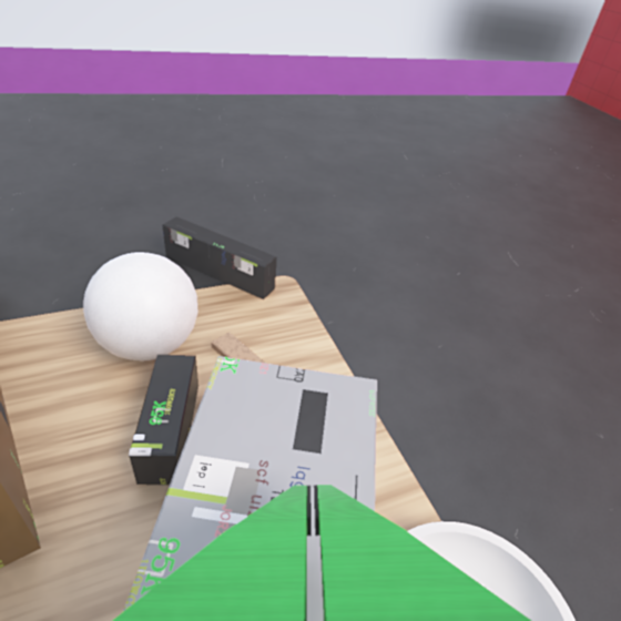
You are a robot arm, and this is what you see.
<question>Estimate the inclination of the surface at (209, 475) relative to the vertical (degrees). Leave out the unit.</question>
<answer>90</answer>
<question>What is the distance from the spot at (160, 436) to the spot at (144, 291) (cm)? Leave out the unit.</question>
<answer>8</answer>
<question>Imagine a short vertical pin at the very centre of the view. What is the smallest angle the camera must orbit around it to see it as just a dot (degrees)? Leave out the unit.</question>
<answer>50</answer>
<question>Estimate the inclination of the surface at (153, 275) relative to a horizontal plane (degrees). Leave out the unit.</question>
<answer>24</answer>
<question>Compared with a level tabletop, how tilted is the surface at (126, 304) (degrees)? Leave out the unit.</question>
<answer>49</answer>
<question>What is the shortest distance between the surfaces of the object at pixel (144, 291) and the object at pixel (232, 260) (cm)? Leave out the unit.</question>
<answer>5</answer>
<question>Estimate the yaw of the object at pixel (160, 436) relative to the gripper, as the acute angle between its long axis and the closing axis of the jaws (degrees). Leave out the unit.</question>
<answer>89</answer>
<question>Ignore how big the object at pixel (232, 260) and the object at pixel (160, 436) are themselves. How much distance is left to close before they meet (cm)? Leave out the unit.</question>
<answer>9</answer>
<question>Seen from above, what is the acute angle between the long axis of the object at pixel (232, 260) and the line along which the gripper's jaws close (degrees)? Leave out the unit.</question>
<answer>30</answer>
